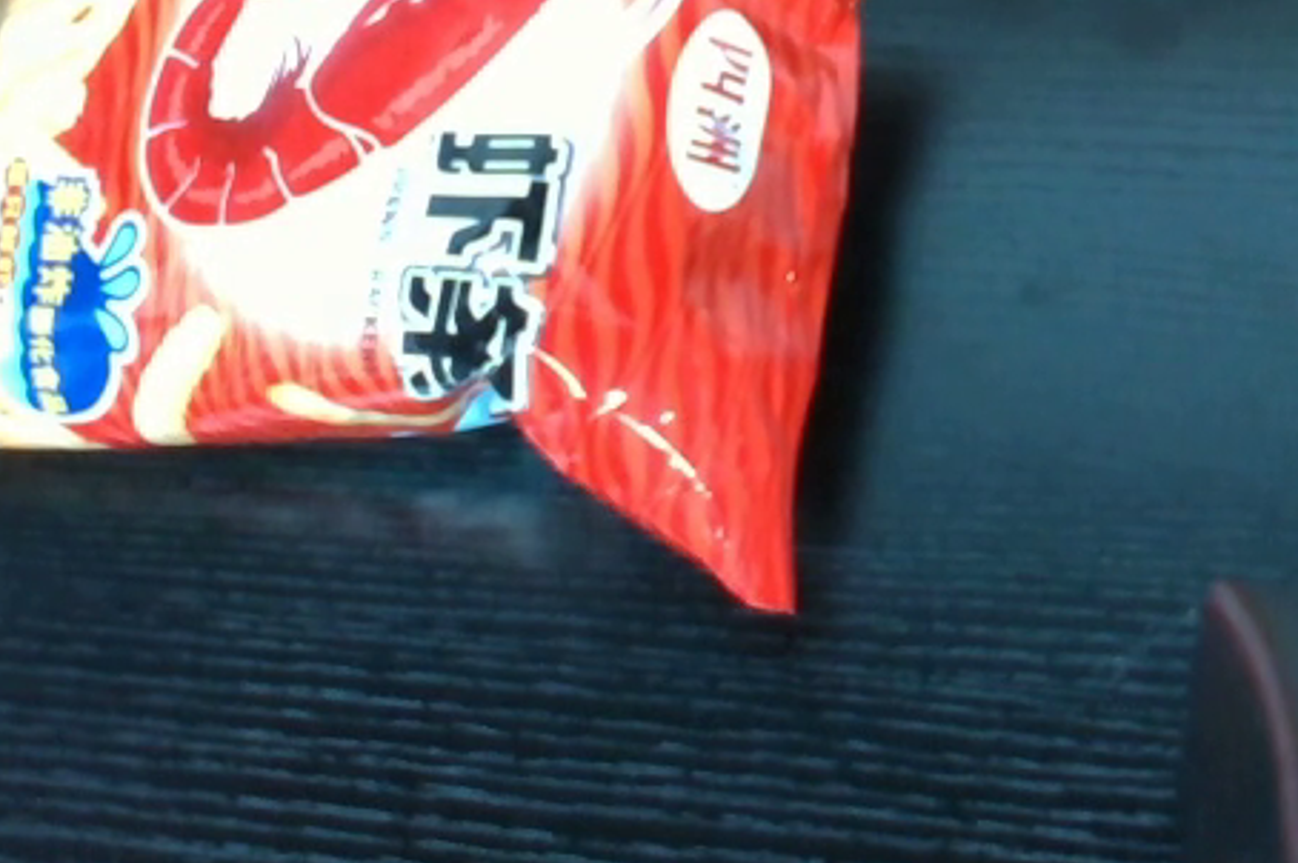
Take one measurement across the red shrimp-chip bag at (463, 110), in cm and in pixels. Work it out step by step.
Actual size ≈ 17.4 cm
Edges: (0, 37), (844, 171)
Size in the image = sqrt((844 - 0)^2 + (171 - 37)^2) = 855 px
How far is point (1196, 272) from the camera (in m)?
0.336
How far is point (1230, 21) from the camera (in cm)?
35.8
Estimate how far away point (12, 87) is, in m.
0.352
